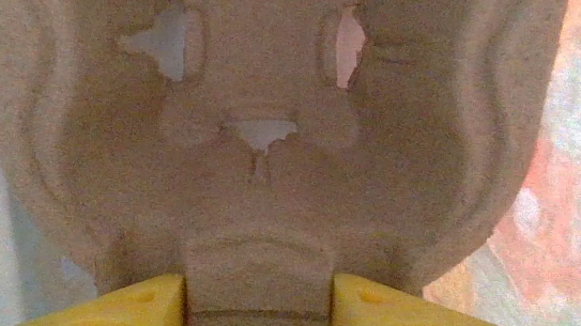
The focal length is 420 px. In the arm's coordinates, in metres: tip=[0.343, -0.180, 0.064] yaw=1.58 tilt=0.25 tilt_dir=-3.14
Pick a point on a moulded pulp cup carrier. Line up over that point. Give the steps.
Moulded pulp cup carrier: pixel (263, 102)
Where the gripper would land: (257, 296)
Error right in the image ≈ 0.002 m
Error up in the image ≈ 0.038 m
Image right, in the arm's axes = (cos(yaw), sin(yaw)) = (cos(1.58), sin(1.58)) = (-0.009, 1.000)
Image up, in the arm's axes = (-sin(yaw), cos(yaw)) = (-1.000, -0.009)
Move = error right × image right + error up × image up = 0.002 × (-0.009, 1.000) + 0.038 × (-1.000, -0.009) = (-0.038, 0.002) m
Target = tip + move = (0.343, -0.180) + (-0.038, 0.002) = (0.305, -0.178) m
Distance to move = √((-0.038)² + 0.002²) = 0.038 m
Lined up already (within 0.02 m)? 0.038 ≥ 0.02, so no
